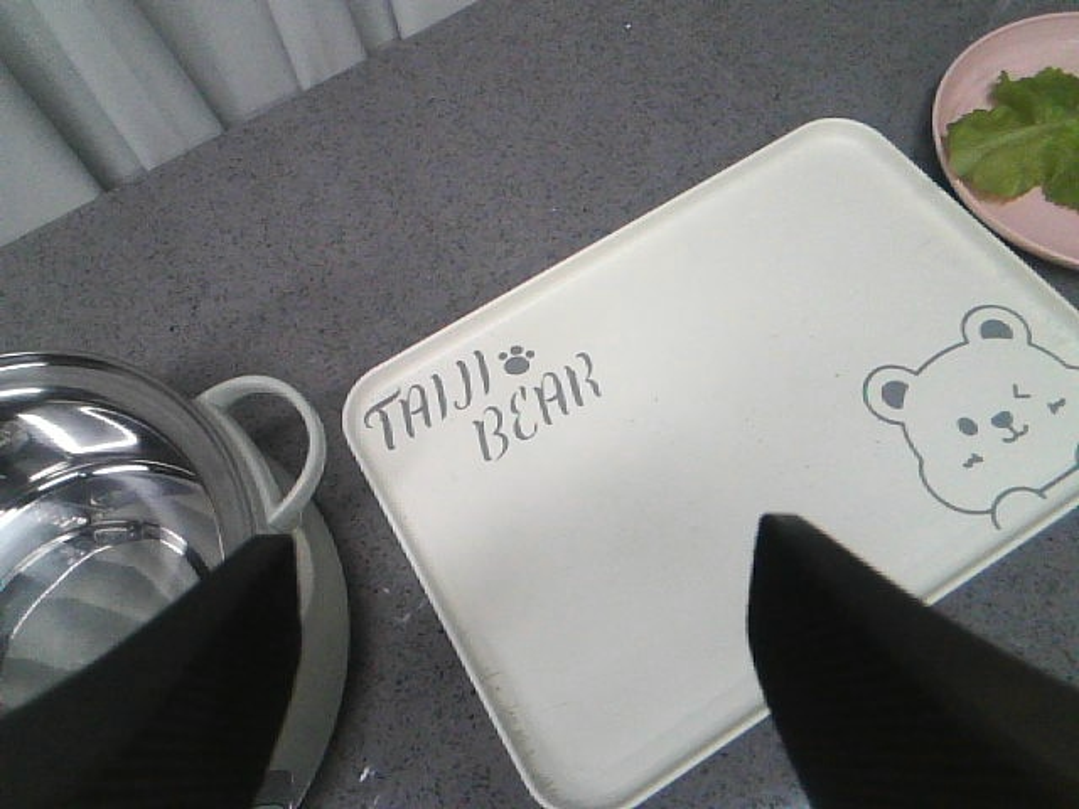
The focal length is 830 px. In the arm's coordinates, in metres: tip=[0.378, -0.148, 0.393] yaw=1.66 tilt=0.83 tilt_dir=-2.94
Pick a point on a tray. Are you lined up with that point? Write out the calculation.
Tray: pixel (806, 341)
Spot straight below the gripper: (585, 707)
Error right in the image ≈ 0.133 m
Error up in the image ≈ 0.195 m
Image right, in the arm's axes = (cos(yaw), sin(yaw)) = (cos(1.66), sin(1.66)) = (-0.089, 0.996)
Image up, in the arm's axes = (-sin(yaw), cos(yaw)) = (-0.996, -0.089)
Move = error right × image right + error up × image up = 0.133 × (-0.089, 0.996) + 0.195 × (-0.996, -0.089) = (-0.206, 0.115) m
New position = tip + move = (0.378, -0.148) + (-0.206, 0.115) = (0.172, -0.033) m
Distance to move = √((-0.206)² + 0.115²) = 0.236 m
Lined up (within 0.02 m)? 0.236 ≥ 0.02, so no
